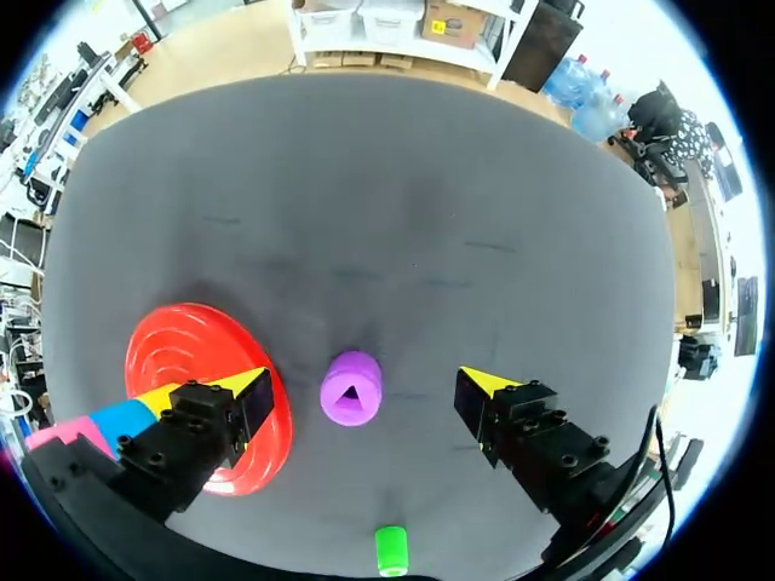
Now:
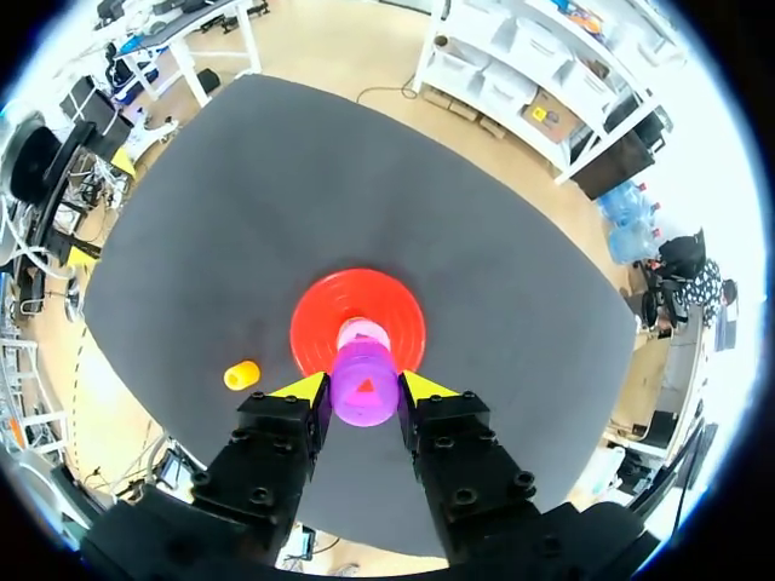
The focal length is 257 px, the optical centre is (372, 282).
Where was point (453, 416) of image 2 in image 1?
on the gripper
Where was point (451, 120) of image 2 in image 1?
[349, 73]
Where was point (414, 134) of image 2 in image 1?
[212, 93]
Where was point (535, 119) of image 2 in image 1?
[437, 33]
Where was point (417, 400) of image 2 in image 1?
on the gripper
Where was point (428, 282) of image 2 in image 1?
[246, 285]
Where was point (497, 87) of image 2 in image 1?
[380, 19]
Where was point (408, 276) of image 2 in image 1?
[217, 289]
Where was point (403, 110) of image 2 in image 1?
hidden
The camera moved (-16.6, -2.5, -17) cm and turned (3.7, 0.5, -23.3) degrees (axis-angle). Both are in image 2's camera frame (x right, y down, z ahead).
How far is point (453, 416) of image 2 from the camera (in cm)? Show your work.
Same point in image 1: it moves with the camera, so can't triangulate
Estimated depth ≈ 7.5 cm
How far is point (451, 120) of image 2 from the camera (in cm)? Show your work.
Same point in image 1: (349, 73)
Lens distortion: too large to triangulate
Estimated depth ≈ 125.2 cm
